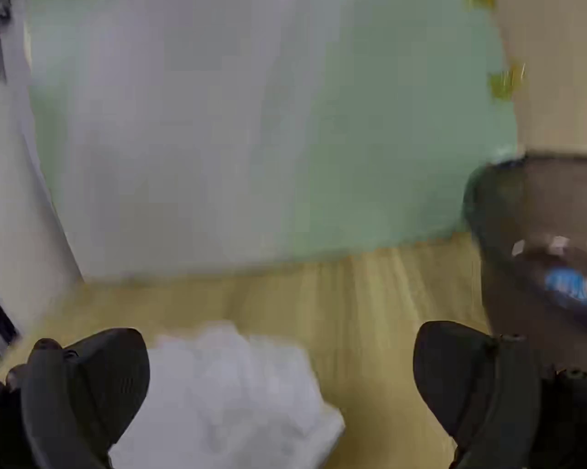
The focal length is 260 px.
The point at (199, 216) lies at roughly 49.9cm from the camera.
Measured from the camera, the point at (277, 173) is 45.0cm away.
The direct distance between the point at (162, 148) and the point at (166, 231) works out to 17.9cm.
